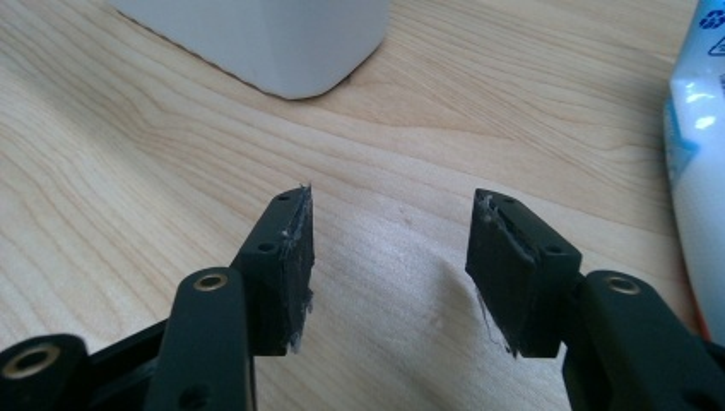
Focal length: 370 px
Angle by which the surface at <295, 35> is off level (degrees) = 88
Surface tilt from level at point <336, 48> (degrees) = 88
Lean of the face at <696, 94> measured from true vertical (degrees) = 48
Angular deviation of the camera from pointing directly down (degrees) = 31
